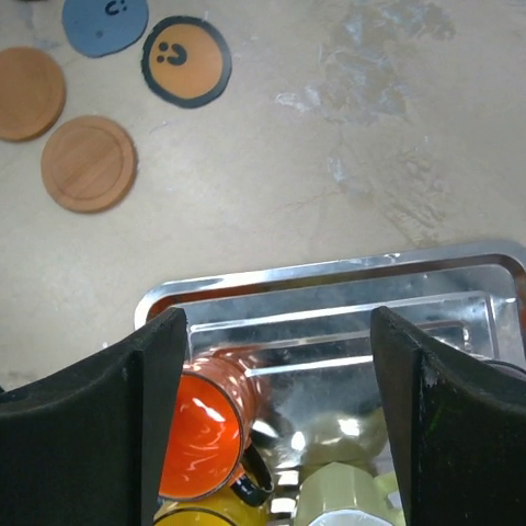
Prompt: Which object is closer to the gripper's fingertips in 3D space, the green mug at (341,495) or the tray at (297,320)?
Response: green mug

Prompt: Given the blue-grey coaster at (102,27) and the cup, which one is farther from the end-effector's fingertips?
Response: blue-grey coaster

